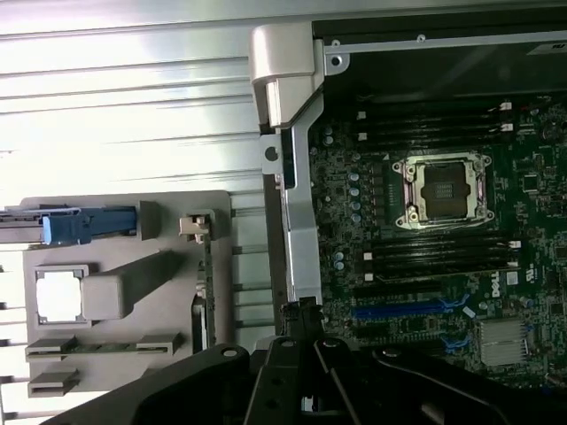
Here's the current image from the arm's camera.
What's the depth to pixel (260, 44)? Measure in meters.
0.197 m.
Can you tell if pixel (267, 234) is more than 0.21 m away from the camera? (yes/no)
Yes.
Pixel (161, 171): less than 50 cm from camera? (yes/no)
Yes.
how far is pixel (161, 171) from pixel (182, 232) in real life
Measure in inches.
5.8 in.
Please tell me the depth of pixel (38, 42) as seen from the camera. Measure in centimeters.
35.9 cm.
